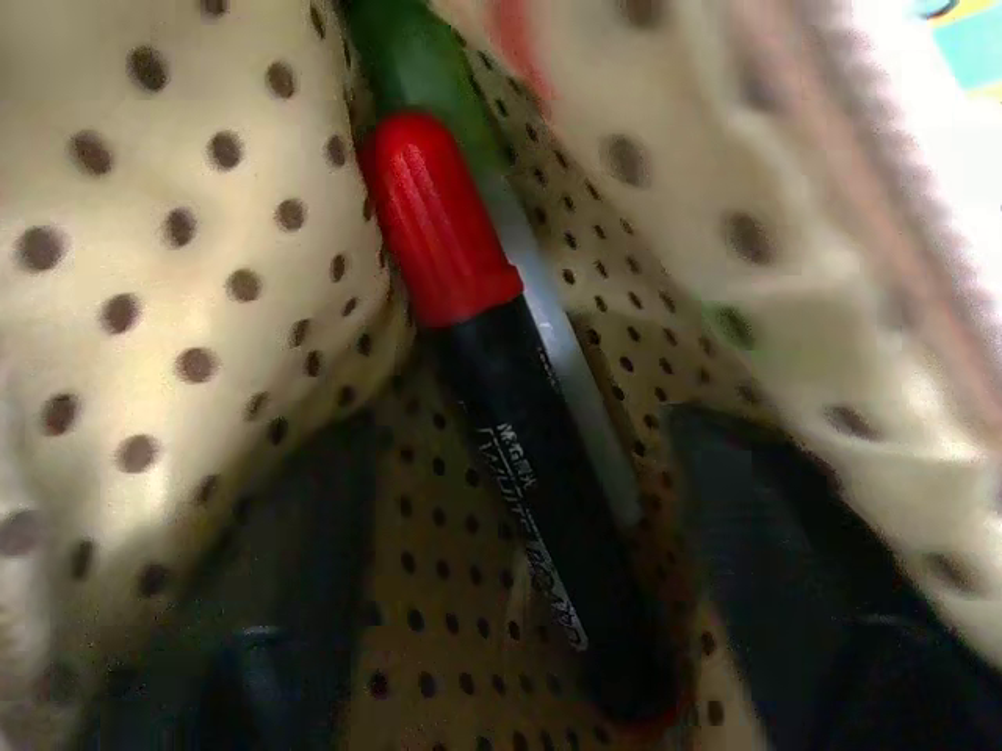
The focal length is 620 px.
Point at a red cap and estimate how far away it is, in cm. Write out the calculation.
Position in the image: (440, 235)
Endpoints: (391, 118), (475, 314)
Apparent span = √((475 − 391)² + (314 − 118)²) = 213 px
Physical span ≈ 3.4 cm
Distance = focal length × physical span ÷ apparent span = 620 × 3.4 ÷ 213 = 9.9 cm
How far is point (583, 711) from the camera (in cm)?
13.0
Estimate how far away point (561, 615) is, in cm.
12.1
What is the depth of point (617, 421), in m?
0.140
